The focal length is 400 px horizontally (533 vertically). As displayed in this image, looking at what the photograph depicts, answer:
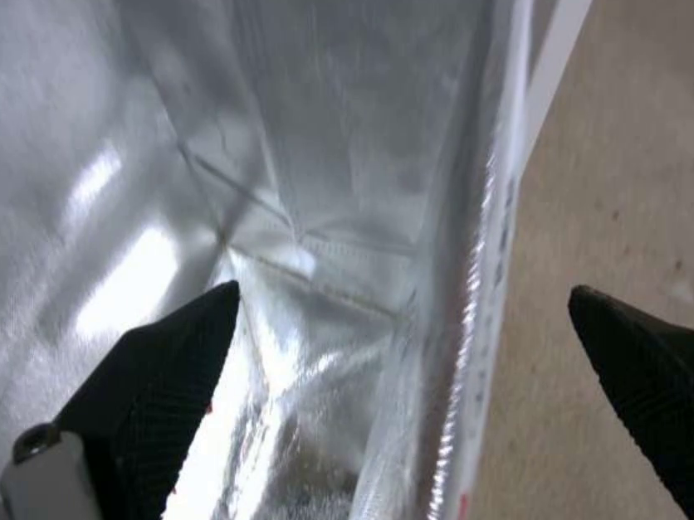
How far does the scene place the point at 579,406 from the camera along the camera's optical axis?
1.023ft

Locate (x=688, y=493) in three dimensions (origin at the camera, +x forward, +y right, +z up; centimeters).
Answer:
(7.5, 6.8, -3.5)

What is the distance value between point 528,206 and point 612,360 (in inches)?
12.18

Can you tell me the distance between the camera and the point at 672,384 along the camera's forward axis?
0.252ft

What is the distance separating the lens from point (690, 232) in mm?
358

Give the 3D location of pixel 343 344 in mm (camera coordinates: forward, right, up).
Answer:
(342, -3, -54)

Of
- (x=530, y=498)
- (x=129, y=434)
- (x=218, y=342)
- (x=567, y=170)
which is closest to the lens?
(x=129, y=434)

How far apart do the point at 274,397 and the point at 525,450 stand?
0.664 feet

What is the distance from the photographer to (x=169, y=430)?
0.085m

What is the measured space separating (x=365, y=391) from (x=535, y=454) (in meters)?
0.138

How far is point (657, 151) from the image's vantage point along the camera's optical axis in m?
0.391

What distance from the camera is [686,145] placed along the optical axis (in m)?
0.392

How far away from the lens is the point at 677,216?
1.195ft

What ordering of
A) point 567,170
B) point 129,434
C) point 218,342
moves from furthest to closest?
1. point 567,170
2. point 218,342
3. point 129,434

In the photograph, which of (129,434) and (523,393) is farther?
(523,393)

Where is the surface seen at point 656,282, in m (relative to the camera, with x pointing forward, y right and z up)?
(0.343, 0.277, -0.015)

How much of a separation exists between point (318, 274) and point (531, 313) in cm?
18.7

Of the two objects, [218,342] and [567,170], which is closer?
[218,342]

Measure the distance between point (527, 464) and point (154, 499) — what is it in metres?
0.295

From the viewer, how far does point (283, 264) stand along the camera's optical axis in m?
0.359

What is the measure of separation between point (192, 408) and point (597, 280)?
363mm

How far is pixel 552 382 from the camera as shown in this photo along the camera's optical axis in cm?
31.9
